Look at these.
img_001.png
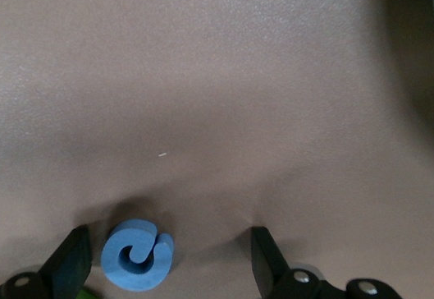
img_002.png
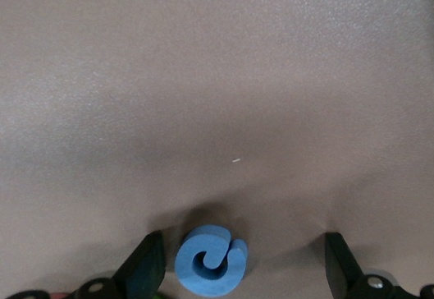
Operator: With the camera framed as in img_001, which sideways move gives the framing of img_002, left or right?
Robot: Left
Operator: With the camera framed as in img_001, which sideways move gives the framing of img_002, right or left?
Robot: Left
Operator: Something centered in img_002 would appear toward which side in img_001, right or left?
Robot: Left
